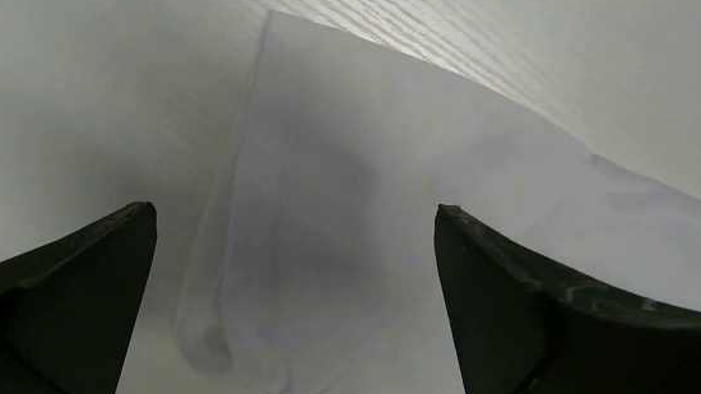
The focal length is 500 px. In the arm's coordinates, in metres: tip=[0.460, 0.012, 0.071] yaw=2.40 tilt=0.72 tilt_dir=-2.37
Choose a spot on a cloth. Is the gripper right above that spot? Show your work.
Cloth: at (312, 295)
Going straight down, the gripper lands at: (291, 178)
Error right in the image ≈ 0.009 m
Error up in the image ≈ -0.051 m
Image right, in the arm's axes = (cos(yaw), sin(yaw)) = (cos(2.40), sin(2.40)) = (-0.737, 0.675)
Image up, in the arm's axes = (-sin(yaw), cos(yaw)) = (-0.675, -0.737)
Move = error right * image right + error up * image up = 0.009 * (-0.737, 0.675) + (-0.051) * (-0.675, -0.737) = (0.028, 0.044) m
New position = tip + move = (0.460, 0.012) + (0.028, 0.044) = (0.488, 0.056) m
Distance to move = sqrt(0.028^2 + 0.044^2) = 0.052 m
Lined up (within 0.02 m)? 0.052 >= 0.02, so no
